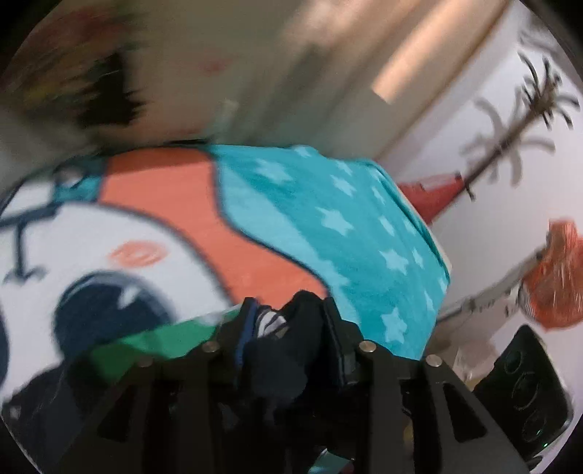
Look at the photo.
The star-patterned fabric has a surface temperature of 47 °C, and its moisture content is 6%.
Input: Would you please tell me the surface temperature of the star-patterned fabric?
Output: The surface temperature of the star-patterned fabric is 47 °C.
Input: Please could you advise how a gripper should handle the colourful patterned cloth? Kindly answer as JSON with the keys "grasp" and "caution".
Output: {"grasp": "pinch a fold or edge gently and lift slowly", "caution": "avoid snagging or pulling hard on the cloth"}
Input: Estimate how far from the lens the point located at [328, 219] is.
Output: about 12.0 inches
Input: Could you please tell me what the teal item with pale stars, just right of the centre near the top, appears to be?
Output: Star-patterned fabric
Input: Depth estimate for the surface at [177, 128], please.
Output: about 7.7 inches
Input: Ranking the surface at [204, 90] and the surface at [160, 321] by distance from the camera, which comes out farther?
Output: the surface at [204, 90]
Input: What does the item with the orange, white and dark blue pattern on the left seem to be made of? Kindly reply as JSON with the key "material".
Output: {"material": "fabric"}
